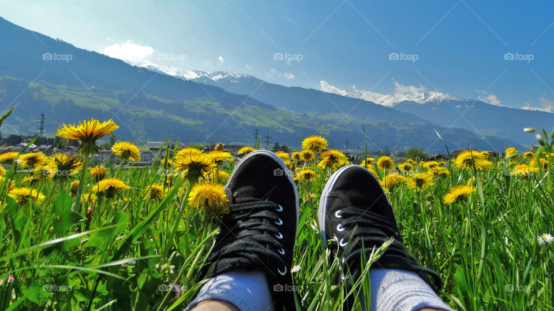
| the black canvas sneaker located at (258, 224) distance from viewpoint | 0.39 m |
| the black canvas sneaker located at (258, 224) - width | 0.09 m |
